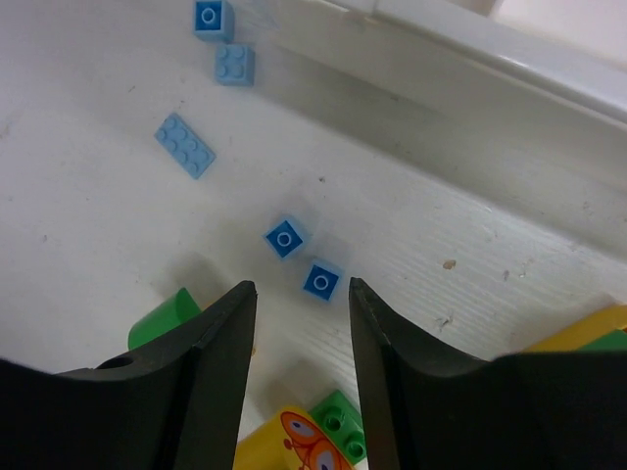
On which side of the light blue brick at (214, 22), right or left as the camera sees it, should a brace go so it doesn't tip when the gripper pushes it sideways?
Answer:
Left.
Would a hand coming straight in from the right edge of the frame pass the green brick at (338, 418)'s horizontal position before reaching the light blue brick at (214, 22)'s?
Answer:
Yes.
